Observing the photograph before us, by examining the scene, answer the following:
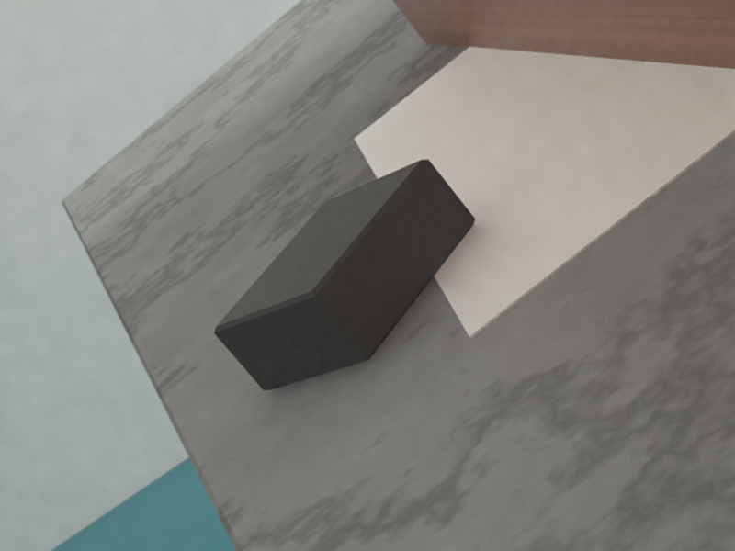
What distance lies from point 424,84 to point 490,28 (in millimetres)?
55

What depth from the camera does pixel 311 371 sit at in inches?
18.00

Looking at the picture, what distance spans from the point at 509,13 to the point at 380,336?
0.592 ft

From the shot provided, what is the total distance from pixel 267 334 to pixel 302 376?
1.6 centimetres

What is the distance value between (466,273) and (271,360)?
6.1cm

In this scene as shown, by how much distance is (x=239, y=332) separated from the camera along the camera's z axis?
464 mm

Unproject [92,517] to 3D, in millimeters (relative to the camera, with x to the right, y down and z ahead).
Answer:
(-637, 560, 3858)

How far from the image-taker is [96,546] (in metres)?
3.695

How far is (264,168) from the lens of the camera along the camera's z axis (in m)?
0.748

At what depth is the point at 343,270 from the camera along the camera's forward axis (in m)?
0.441

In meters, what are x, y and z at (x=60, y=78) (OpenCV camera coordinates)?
(-0.636, -0.408, 3.453)

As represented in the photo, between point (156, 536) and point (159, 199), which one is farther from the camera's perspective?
point (156, 536)

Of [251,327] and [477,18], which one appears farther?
[477,18]

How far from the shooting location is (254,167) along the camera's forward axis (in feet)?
2.511

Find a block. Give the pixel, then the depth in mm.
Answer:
(346, 277), 442 mm

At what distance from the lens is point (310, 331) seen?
445 millimetres

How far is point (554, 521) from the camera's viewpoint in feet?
0.998

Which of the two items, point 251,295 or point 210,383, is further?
point 210,383
